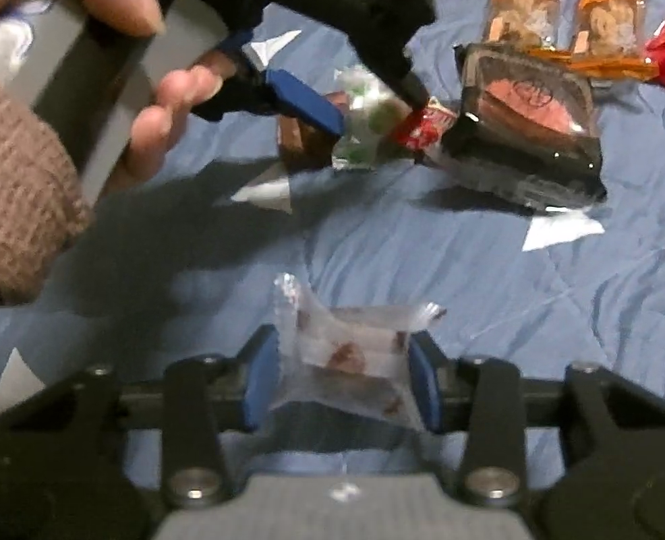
Point (625,273) lies at roughly 18 centimetres from the camera.
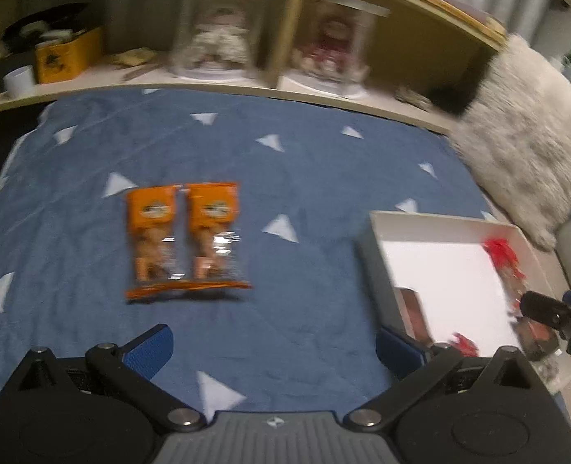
Point (225,379) lies at roughly 24 centimetres from the camera.
